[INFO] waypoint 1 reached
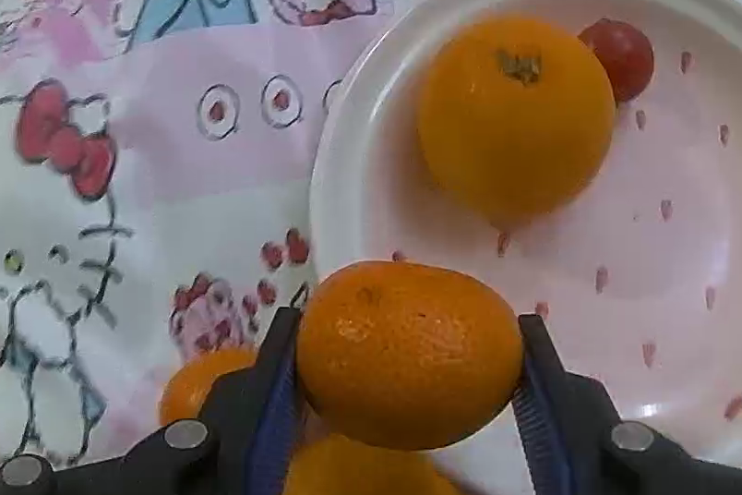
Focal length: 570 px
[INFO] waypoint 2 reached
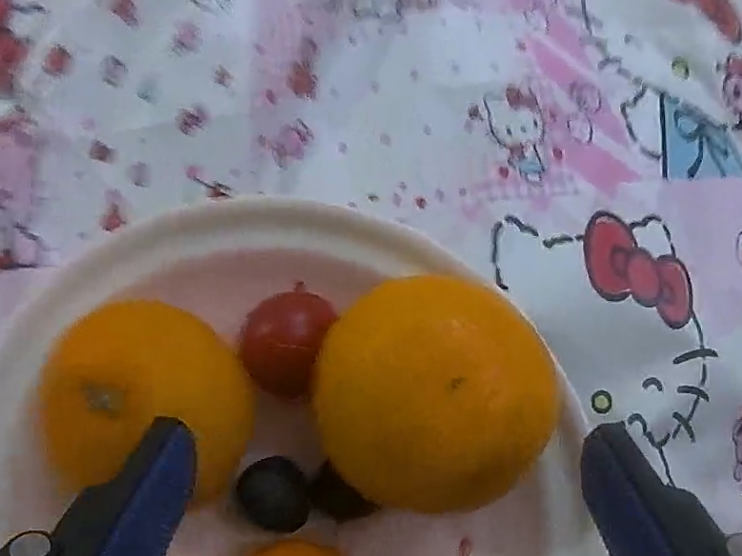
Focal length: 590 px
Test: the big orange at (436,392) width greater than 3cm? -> yes
